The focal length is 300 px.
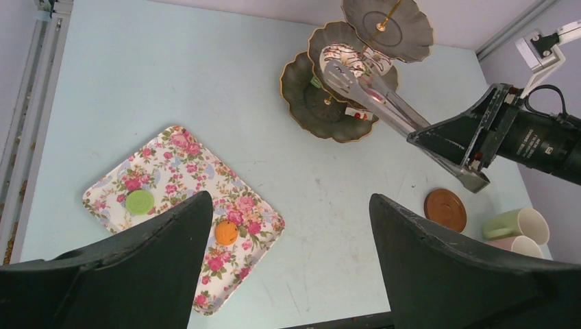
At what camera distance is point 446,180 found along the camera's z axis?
721 mm

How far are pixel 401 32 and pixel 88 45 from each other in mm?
606

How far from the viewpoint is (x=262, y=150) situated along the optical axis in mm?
615

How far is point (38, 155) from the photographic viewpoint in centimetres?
50.1

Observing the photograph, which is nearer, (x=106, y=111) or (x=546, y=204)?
(x=106, y=111)

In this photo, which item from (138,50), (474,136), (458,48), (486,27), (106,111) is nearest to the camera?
(474,136)

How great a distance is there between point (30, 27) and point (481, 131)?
0.835 meters

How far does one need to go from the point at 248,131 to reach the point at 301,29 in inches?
13.26

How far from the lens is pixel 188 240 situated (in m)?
0.117

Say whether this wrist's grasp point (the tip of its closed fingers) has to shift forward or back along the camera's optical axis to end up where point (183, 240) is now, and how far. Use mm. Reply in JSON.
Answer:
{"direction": "back", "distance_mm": 37}

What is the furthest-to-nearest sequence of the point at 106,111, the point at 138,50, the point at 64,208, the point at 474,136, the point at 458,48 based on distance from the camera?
1. the point at 458,48
2. the point at 138,50
3. the point at 106,111
4. the point at 64,208
5. the point at 474,136

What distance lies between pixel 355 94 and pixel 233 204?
0.296 m

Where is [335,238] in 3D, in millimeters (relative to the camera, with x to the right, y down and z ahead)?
(86, 146, 591)

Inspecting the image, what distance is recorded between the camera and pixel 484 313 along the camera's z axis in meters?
0.060

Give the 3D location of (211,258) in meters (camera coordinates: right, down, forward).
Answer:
(-0.142, 0.162, 0.513)

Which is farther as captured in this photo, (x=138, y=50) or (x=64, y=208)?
(x=138, y=50)

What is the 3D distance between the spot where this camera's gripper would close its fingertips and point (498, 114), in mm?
292

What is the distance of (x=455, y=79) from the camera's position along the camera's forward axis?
2.830ft

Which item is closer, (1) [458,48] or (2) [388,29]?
(2) [388,29]

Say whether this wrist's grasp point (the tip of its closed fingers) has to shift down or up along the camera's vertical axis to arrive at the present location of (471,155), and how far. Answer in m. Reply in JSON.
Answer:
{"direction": "up", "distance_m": 0.029}

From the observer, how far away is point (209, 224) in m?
0.146

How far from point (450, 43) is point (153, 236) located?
3.439 feet

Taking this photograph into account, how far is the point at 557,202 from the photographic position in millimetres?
767

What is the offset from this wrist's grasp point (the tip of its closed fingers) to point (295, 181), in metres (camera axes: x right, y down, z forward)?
(0.009, 0.015, 0.461)

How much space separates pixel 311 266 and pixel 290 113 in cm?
31.1

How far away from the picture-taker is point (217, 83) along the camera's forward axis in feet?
2.098

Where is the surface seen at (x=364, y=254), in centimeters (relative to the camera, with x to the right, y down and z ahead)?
(14.5, 18.1, 59.6)
